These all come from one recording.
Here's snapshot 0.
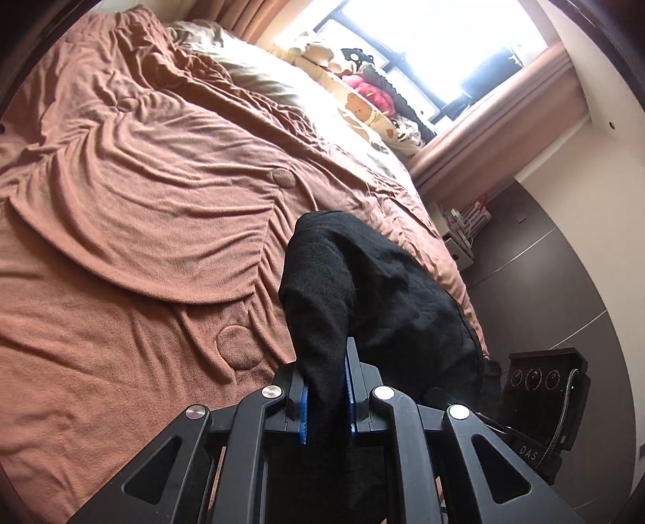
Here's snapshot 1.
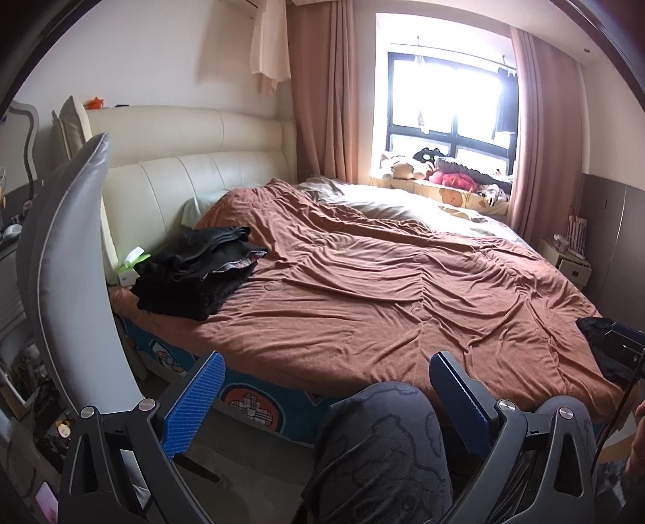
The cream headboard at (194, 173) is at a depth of 94.6cm.
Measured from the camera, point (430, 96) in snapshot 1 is 191.5cm away.
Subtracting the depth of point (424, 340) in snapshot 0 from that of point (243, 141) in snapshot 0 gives 28.6cm.
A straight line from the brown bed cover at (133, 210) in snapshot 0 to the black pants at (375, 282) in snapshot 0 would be 29.5cm long.
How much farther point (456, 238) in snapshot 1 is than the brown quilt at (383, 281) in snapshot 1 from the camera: 35.9cm.
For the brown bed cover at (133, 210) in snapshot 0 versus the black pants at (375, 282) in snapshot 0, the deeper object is the brown bed cover.
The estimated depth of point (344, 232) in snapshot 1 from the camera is 102.2cm.
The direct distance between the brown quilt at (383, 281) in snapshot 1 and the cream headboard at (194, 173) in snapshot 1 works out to 94.1cm.
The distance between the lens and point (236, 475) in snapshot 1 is 54.2cm.
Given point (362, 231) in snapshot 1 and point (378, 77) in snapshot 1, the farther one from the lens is point (378, 77) in snapshot 1.
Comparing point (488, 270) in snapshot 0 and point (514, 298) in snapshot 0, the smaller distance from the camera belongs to point (514, 298) in snapshot 0.
